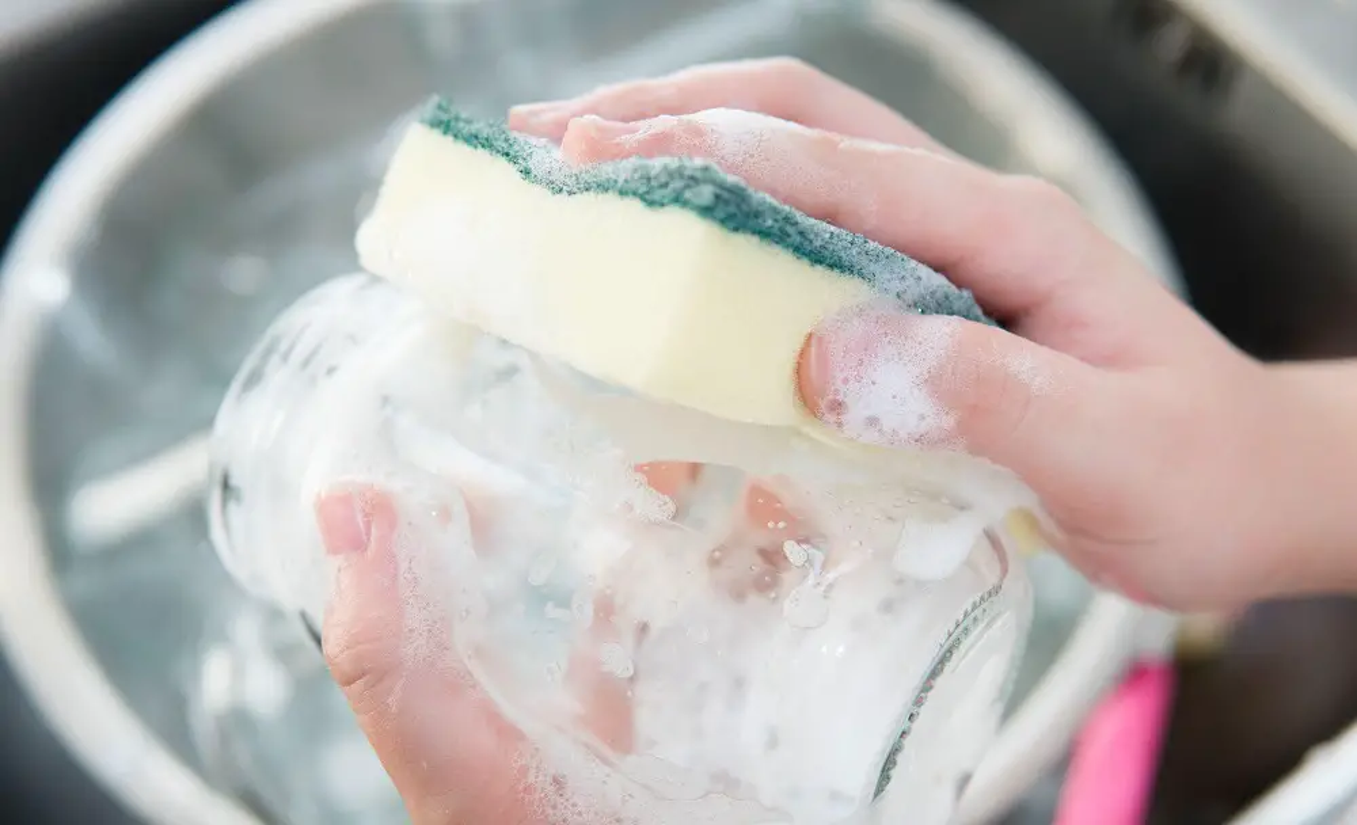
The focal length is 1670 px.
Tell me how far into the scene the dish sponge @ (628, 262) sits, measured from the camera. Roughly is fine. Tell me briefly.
Approximately 11 in.

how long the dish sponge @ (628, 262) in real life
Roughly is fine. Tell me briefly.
It's 4 in long.

